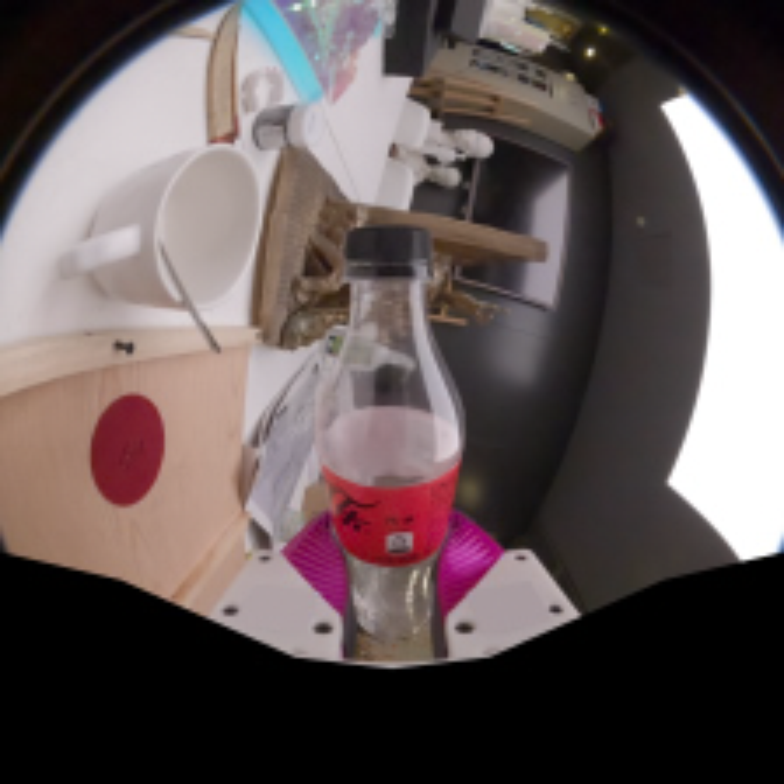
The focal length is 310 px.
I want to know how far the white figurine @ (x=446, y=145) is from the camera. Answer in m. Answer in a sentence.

The range from the camera to the white figurine @ (x=446, y=145) is 1.74 metres.

